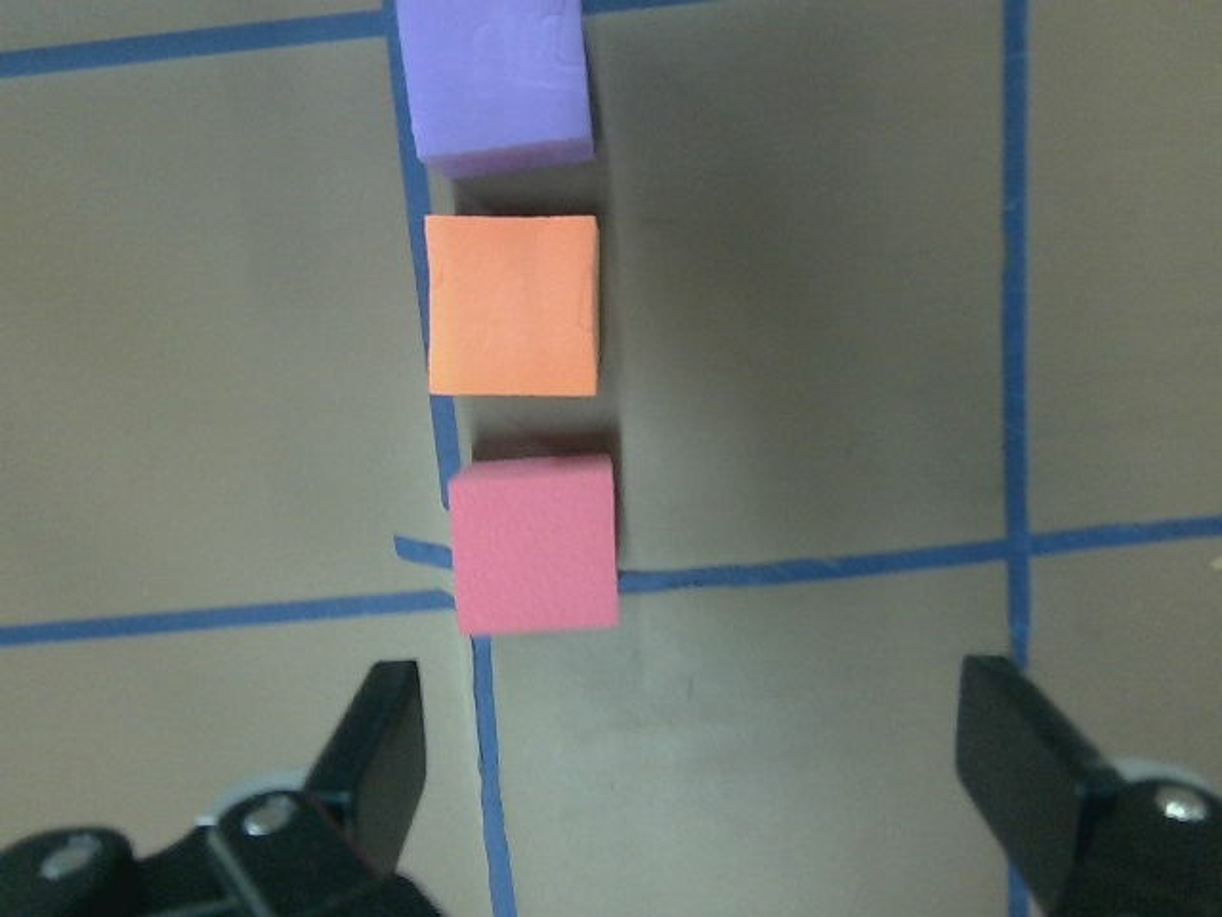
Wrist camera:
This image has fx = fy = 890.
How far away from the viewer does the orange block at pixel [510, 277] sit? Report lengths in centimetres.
30.7

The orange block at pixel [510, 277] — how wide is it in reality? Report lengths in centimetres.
5.7

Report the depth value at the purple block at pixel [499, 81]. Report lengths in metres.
0.293

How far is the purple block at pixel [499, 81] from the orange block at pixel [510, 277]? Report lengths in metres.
0.063

